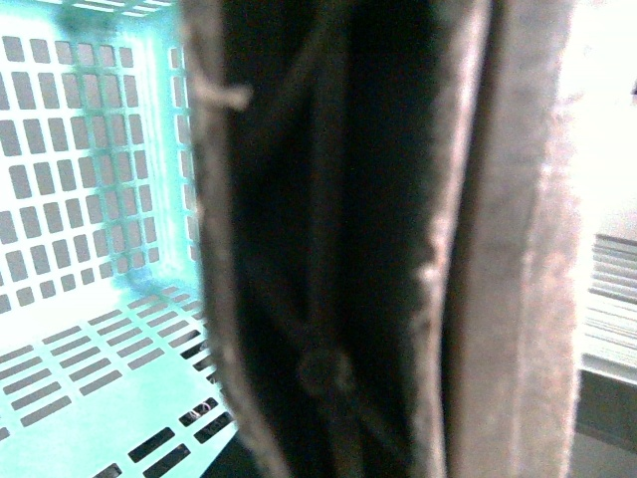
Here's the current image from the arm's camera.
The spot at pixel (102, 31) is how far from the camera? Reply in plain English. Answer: Maybe 26.3 cm.
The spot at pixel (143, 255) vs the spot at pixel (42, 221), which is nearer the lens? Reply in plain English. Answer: The spot at pixel (42, 221), I think.
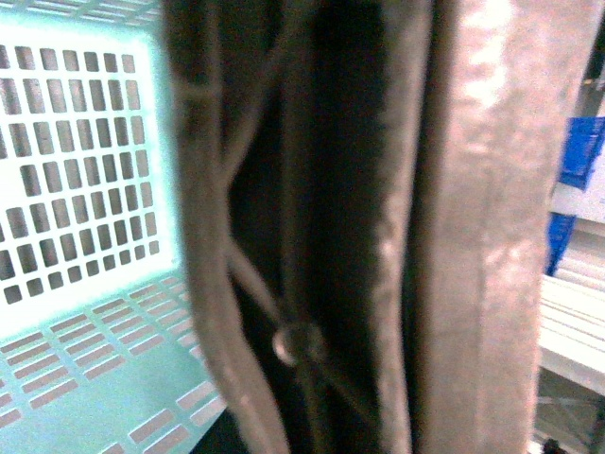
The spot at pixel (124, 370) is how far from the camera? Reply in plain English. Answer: Maybe 24.8 cm.
